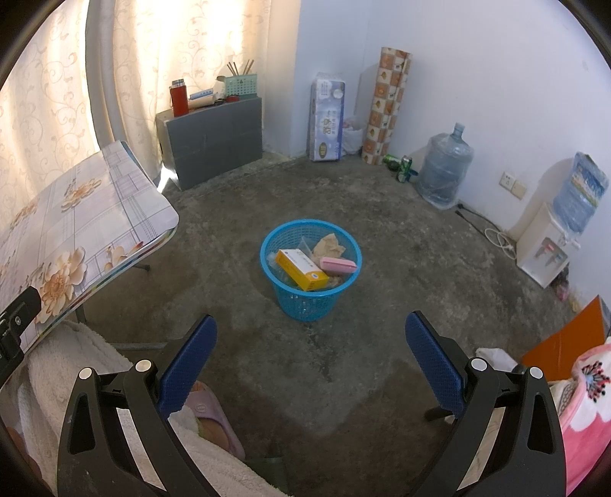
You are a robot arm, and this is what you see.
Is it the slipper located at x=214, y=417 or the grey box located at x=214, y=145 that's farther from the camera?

grey box

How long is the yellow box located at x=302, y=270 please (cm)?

13

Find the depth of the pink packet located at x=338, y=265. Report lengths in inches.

21

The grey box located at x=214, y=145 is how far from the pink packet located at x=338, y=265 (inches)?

37

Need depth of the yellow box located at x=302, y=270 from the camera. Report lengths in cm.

51

